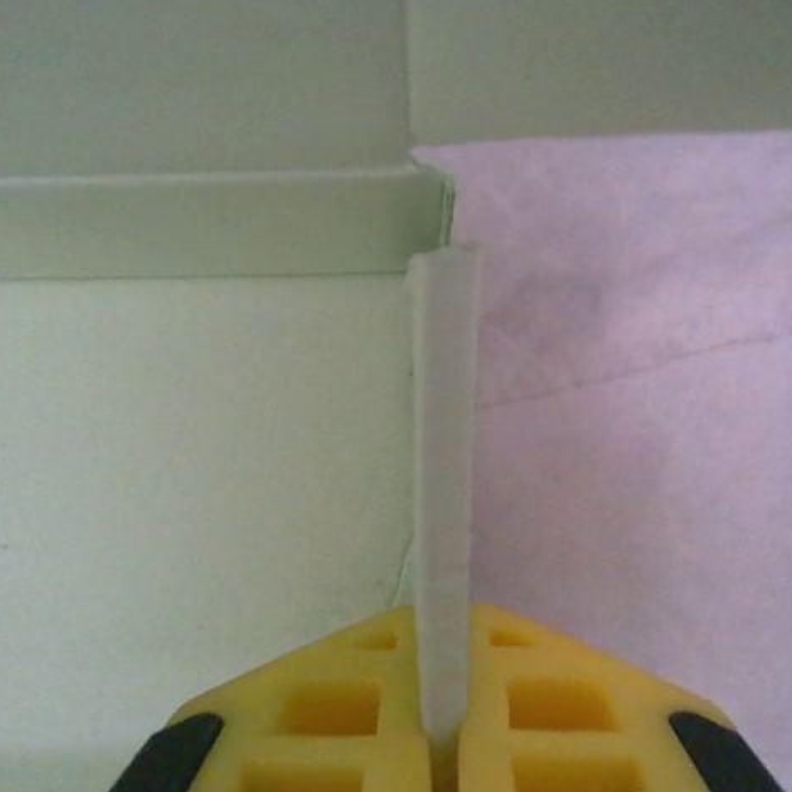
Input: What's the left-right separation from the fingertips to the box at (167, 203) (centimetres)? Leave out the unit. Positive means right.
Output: -4.6
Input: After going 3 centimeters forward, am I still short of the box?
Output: yes
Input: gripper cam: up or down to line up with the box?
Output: up
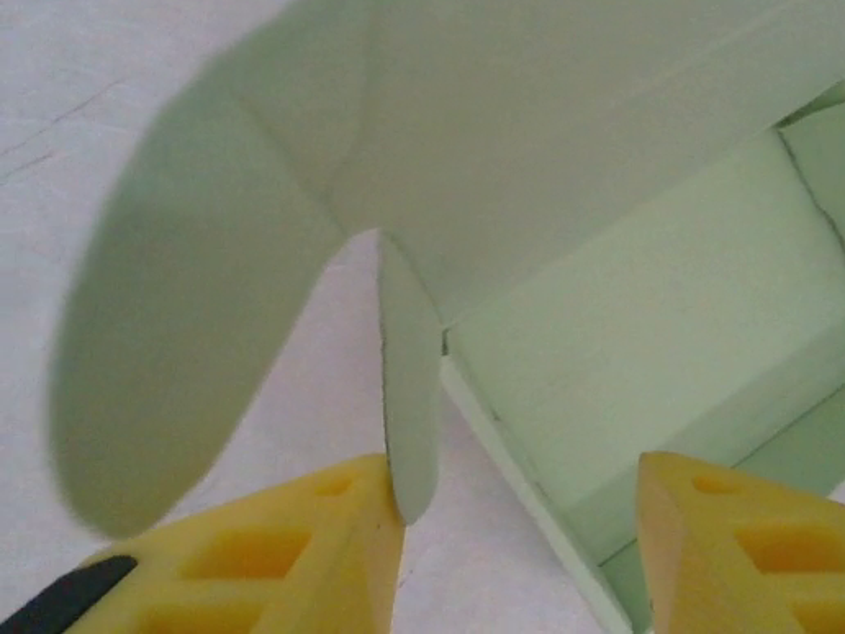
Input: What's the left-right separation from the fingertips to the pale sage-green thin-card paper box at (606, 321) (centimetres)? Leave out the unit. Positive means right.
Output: +3.2
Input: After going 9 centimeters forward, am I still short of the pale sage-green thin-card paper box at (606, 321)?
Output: yes
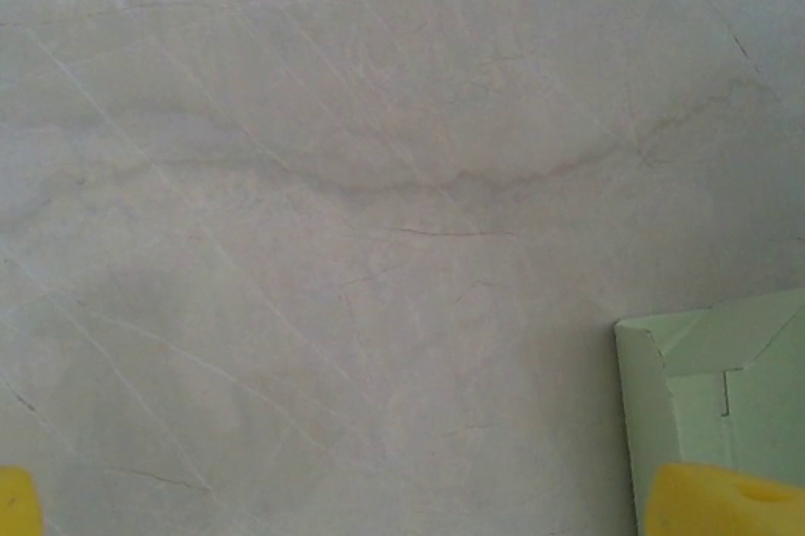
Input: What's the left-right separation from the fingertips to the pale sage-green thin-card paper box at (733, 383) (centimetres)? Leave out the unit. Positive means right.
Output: +13.8
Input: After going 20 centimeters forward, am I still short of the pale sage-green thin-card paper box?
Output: no
